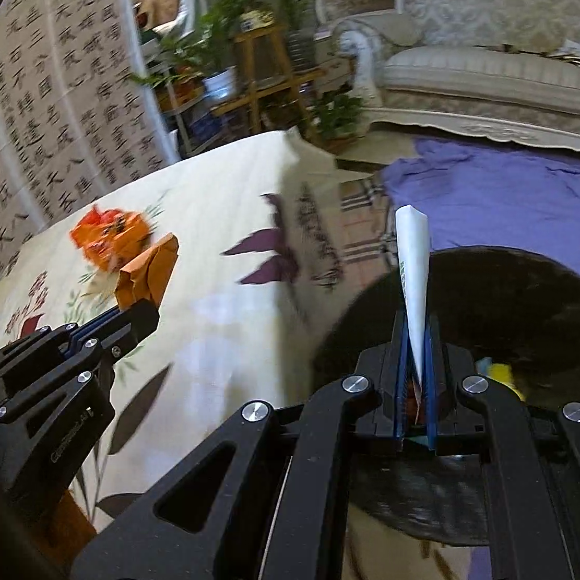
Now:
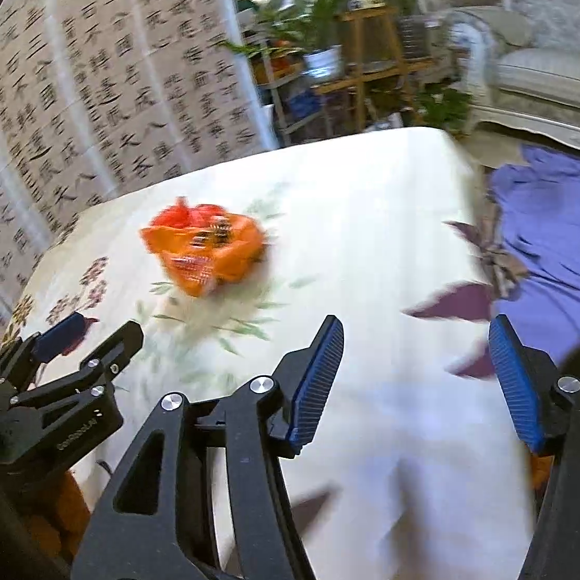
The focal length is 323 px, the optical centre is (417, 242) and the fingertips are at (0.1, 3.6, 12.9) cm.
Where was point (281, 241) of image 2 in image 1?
[160, 228]
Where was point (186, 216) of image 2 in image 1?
[98, 218]
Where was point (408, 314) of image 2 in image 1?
[222, 254]
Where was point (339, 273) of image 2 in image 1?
[190, 239]
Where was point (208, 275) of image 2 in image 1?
[112, 254]
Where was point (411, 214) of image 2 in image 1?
[241, 194]
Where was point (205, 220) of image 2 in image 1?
[110, 218]
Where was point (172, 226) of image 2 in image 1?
[88, 224]
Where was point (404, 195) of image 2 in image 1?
[240, 182]
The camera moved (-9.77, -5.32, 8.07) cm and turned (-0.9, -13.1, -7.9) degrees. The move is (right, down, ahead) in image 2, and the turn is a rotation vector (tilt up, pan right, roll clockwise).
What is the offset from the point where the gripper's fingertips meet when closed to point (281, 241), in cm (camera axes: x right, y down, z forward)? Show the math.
In image 1: (160, 228)
Lens distortion: too large to triangulate
Depth ≈ 24.4 cm
Right of the camera ≈ -10.9 cm
Down from the camera ≈ -0.1 cm
Offset = (right, down, depth) − fingertips = (-10.9, -0.1, 24.4) − (0.1, 3.6, 12.9) = (-11.0, -3.7, 11.5) cm
Between the fingers? no
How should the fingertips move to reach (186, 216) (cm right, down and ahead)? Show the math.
In image 1: (98, 218)
Lens distortion: too large to triangulate
Depth ≈ 20.1 cm
Right of the camera ≈ -17.8 cm
Down from the camera ≈ -2.0 cm
Offset = (right, down, depth) − fingertips = (-17.8, -2.0, 20.1) − (0.1, 3.6, 12.9) = (-17.9, -5.6, 7.2) cm
Between the fingers? no
